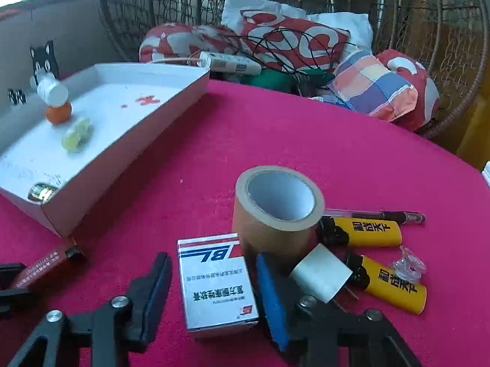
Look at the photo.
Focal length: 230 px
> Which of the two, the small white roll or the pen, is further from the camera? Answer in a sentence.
For the small white roll versus the pen, the deeper object is the pen.
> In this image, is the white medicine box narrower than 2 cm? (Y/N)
N
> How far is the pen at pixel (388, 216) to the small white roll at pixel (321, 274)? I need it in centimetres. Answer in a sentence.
The pen and the small white roll are 10.9 cm apart.
